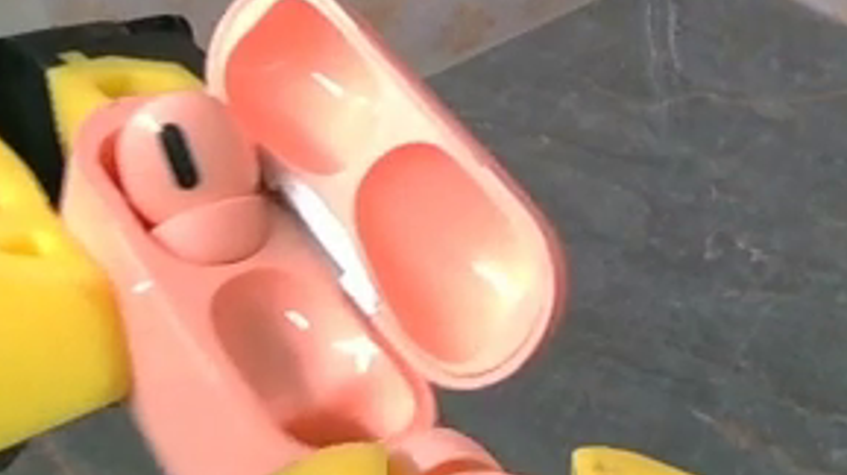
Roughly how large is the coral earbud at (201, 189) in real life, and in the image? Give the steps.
Actual size ≈ 2.2 cm
Endpoints: (142, 105), (248, 256)
Apparent size = √((248 - 142)² + (256 - 105)²) = 184 px
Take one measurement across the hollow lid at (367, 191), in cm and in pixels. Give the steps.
Actual size ≈ 2.2 cm
Endpoints: (317, 235), (452, 118)
Apparent size = √((452 - 317)² + (235 - 118)²) = 179 px
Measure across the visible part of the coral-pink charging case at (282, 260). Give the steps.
Actual size ≈ 4.9 cm
Endpoints: (132, 384), (454, 120)
Apparent size = √((454 - 132)² + (384 - 120)²) = 416 px
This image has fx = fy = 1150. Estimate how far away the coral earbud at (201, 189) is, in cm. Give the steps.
Distance = focal length × actual size / apparent size = 1150 × 2.2 / 184 = 13.8 cm
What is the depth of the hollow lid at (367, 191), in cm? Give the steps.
Distance = focal length × actual size / apparent size = 1150 × 2.2 / 179 = 14.1 cm
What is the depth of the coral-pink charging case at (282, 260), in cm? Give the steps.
Distance = focal length × actual size / apparent size = 1150 × 4.9 / 416 = 13.5 cm
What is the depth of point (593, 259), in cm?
65.2
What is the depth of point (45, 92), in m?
0.188
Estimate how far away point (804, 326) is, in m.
0.585
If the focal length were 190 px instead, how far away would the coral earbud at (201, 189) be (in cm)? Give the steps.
Distance = focal length × actual size / apparent size = 190 × 2.2 / 184 = 2.3 cm
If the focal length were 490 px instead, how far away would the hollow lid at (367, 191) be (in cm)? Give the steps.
Distance = focal length × actual size / apparent size = 490 × 2.2 / 179 = 6.0 cm
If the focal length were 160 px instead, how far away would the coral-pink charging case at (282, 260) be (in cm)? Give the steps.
Distance = focal length × actual size / apparent size = 160 × 4.9 / 416 = 1.9 cm
